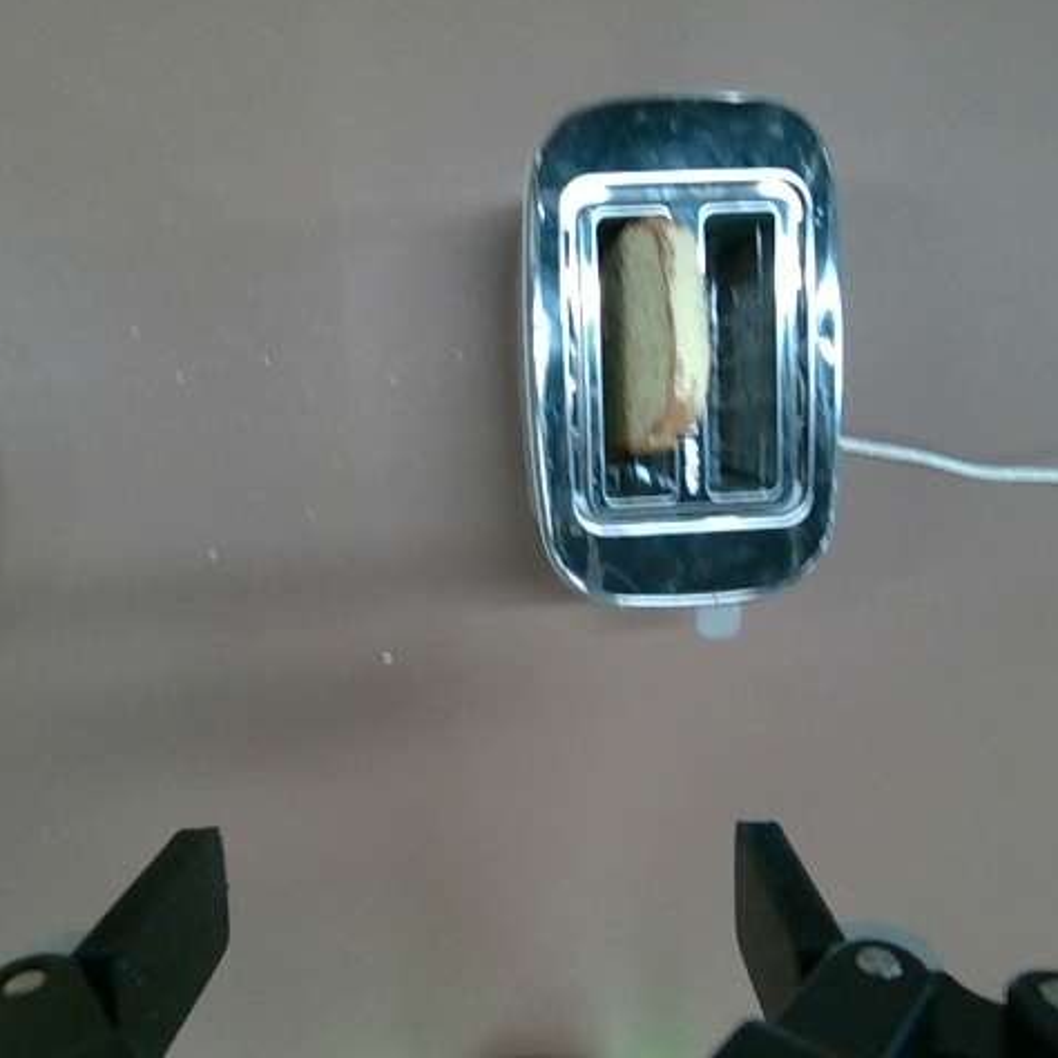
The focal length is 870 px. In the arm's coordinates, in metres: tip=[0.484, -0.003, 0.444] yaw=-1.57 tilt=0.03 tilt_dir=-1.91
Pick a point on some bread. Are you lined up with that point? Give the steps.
Bread: at (655, 289)
Going straight down, the gripper lands at: (500, 532)
Gap right in the image ≈ 0.074 m
Gap up in the image ≈ 0.137 m
Image right, in the arm's axes = (cos(yaw), sin(yaw)) = (cos(-1.57), sin(-1.57)) = (0.001, -1.000)
Image up, in the arm's axes = (-sin(yaw), cos(yaw)) = (1.000, 0.001)
Move = gap right × image right + gap up × image up = 0.074 × (0.001, -1.000) + 0.137 × (1.000, 0.001) = (0.137, -0.074) m
Target = tip + move = (0.484, -0.003) + (0.137, -0.074) = (0.621, -0.077) m
Distance to move = √(0.137² + (-0.074)²) = 0.156 m
Lined up (within 0.02 m)? 0.156 ≥ 0.02, so no
